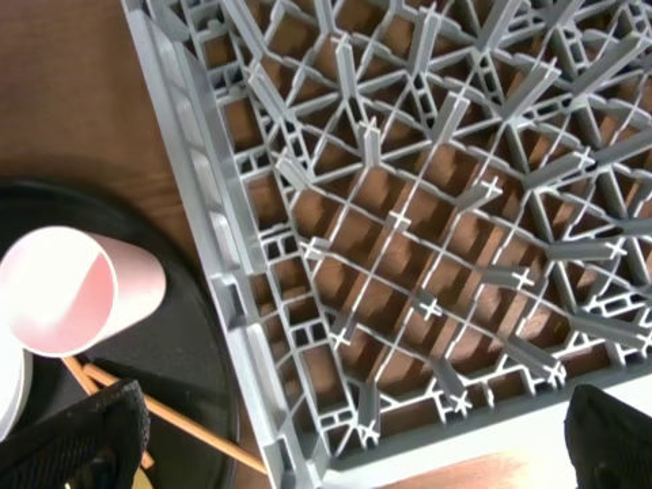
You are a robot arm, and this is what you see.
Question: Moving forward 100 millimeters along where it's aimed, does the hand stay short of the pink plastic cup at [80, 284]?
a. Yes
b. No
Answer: a. Yes

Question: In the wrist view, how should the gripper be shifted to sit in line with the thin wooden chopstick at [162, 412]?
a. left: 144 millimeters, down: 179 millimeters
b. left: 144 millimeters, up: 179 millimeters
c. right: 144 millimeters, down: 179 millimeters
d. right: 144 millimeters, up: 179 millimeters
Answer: a. left: 144 millimeters, down: 179 millimeters

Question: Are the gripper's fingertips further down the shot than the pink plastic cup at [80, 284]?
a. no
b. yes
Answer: b. yes

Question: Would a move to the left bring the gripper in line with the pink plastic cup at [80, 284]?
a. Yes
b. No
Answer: a. Yes

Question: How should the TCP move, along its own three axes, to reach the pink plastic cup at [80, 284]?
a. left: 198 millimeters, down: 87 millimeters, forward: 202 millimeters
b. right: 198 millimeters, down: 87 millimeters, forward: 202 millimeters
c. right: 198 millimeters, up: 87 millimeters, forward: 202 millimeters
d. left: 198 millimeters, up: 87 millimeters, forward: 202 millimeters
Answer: a. left: 198 millimeters, down: 87 millimeters, forward: 202 millimeters

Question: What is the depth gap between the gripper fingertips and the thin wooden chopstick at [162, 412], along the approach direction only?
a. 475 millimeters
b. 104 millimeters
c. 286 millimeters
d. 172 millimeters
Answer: d. 172 millimeters

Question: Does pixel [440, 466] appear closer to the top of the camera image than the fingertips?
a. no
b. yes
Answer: a. no

